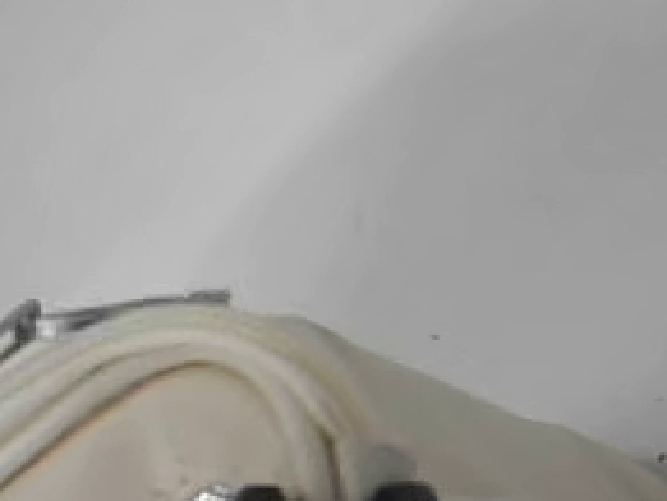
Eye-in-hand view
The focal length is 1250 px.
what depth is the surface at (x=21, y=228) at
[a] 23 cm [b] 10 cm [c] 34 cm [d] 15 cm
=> c
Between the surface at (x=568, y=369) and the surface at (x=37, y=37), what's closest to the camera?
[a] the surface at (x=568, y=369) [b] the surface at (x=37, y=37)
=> a
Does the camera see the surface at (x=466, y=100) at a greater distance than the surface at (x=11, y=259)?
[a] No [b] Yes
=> a
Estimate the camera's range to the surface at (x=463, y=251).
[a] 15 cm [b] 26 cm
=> b
